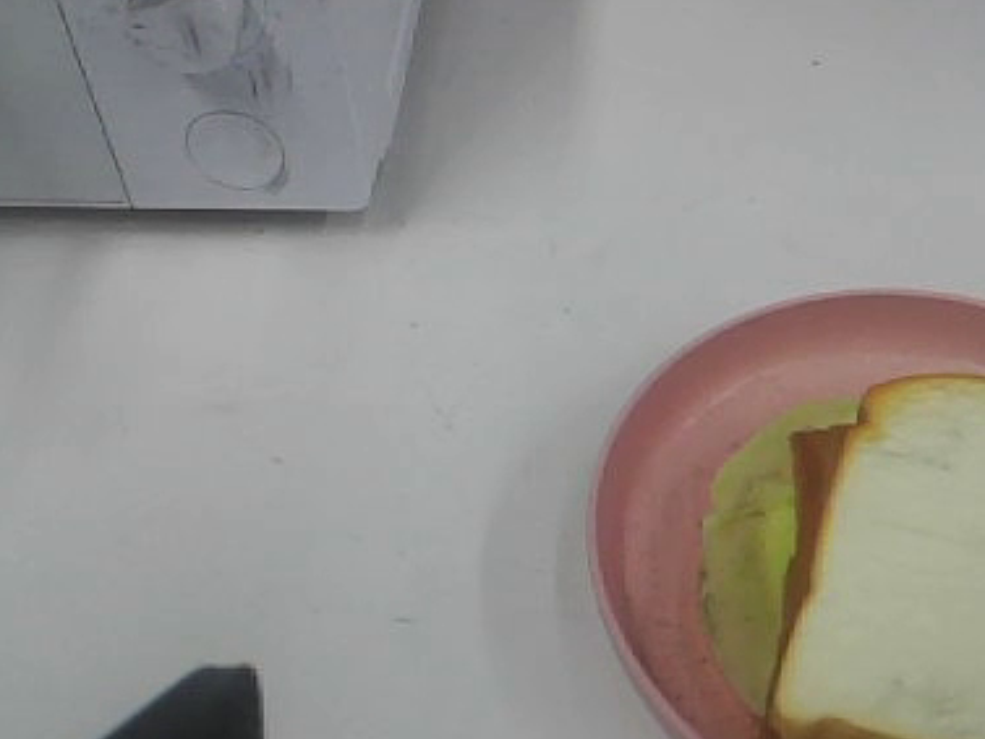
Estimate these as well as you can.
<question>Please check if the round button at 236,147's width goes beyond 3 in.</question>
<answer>No.</answer>
